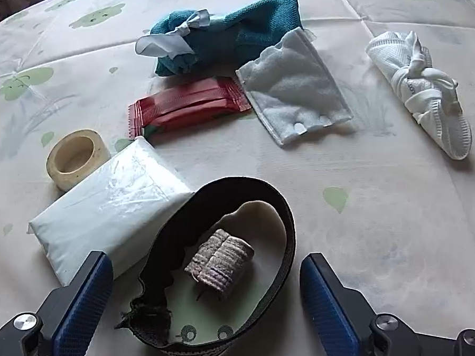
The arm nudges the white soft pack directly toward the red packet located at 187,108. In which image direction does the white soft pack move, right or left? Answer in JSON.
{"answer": "right"}
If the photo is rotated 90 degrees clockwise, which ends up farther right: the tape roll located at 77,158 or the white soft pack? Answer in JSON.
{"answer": "the tape roll"}
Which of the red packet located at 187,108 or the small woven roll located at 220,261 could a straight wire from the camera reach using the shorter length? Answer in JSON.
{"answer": "the small woven roll"}
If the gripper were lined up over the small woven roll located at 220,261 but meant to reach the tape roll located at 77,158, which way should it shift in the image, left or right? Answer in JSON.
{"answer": "left"}
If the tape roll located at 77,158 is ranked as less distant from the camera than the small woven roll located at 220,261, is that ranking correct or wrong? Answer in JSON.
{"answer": "wrong"}
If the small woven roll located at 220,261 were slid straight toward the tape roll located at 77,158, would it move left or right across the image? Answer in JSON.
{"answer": "left"}
